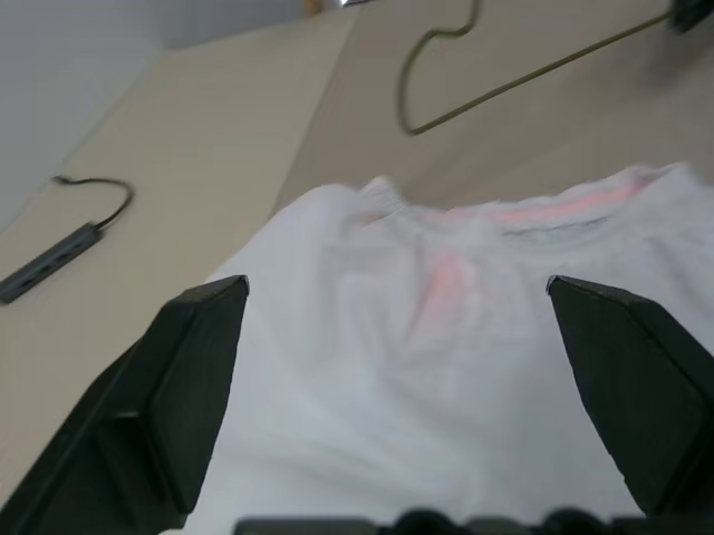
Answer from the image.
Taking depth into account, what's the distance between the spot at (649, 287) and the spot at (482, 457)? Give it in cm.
13.7 centimetres

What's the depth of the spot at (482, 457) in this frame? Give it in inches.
8.5 inches

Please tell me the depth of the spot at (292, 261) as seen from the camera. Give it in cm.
31.3 centimetres

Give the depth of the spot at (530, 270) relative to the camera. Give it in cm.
27.7 centimetres

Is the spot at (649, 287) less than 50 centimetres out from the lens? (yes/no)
Yes

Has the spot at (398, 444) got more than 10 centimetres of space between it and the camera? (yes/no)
Yes

